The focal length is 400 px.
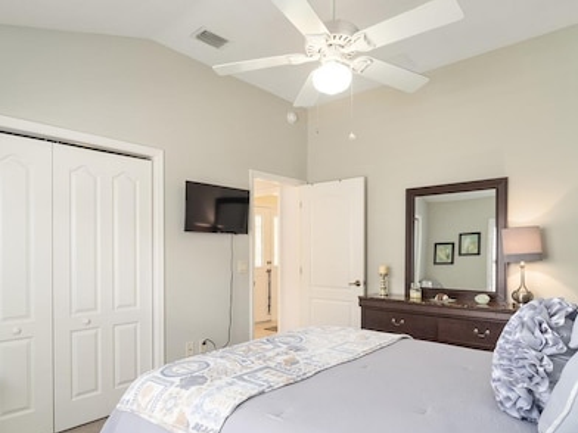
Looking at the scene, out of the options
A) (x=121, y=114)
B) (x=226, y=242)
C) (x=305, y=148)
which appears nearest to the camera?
(x=121, y=114)

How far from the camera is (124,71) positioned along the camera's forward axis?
3266 mm

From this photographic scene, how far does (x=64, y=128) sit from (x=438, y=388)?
289cm

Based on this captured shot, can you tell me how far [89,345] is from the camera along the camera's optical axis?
2908mm

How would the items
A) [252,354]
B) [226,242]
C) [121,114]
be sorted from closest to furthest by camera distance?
[252,354]
[121,114]
[226,242]

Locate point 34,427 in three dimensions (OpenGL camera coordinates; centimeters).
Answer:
(-179, -149, -257)

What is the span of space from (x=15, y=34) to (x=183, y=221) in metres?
1.76

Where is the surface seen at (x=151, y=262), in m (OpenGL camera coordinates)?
(-1.19, -0.41, -3.32)

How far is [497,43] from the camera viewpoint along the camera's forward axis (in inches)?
143

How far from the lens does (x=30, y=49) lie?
2.76 m

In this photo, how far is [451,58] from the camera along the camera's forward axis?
3.86m

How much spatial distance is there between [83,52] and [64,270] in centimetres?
163

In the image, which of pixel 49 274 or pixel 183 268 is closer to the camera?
pixel 49 274

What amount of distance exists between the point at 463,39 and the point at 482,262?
1.89m

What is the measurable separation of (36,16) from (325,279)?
11.1ft

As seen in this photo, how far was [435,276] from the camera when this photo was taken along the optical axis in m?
3.85

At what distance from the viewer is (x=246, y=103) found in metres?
4.28

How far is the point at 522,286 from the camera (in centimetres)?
327

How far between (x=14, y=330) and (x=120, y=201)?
120cm

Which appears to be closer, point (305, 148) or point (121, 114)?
point (121, 114)

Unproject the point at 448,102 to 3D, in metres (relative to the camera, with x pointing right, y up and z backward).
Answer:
(1.50, 1.05, -3.96)

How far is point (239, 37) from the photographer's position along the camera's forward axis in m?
3.34

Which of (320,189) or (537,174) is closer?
(537,174)
